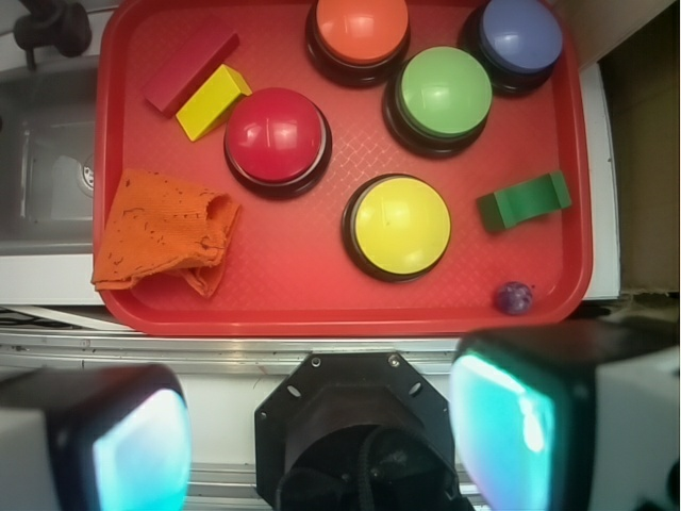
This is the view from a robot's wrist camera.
**Is point column 595, row 124 farther from the camera than the rag at column 159, row 231, or is it the other way around?**
Point column 595, row 124.

**How far away from the viewer does point column 541, row 260 sit?**
30.2 cm.

**how far away is point column 460, row 45 from the camera in this shot**
30.4 cm.

**How far is point column 119, row 56 from where the picture was taken?**
29.6 cm.

**Estimate the camera's range to point column 584, row 258.**
29.1 cm.

**Determine the distance from point column 119, row 56 to the rag at column 159, row 231.**
17.1 cm.

